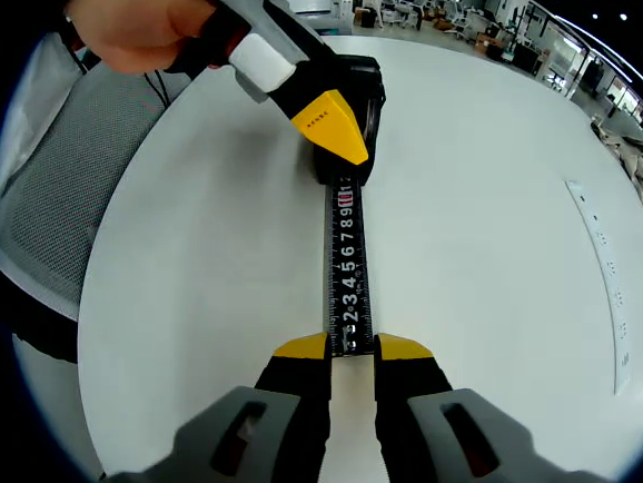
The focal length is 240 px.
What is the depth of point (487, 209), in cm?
18.3
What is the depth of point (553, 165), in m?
0.24
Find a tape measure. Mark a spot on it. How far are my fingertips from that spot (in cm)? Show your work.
Where the fingertips would meet: pixel (361, 331), depth ≈ 12.5 cm
Tape measure: pixel (348, 293), depth ≈ 12.2 cm
Forward = object depth - fingertip depth = 12.2 - 12.5 = -0.3 cm
Right of the fingertips ≈ -0.7 cm
Down from the fingertips ≈ -2.5 cm
Total distance = √(forward² + right² + down²) = √((-0.3)² + (-0.7)² + (-2.5)²) = 2.6 cm
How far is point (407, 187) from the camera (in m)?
0.19
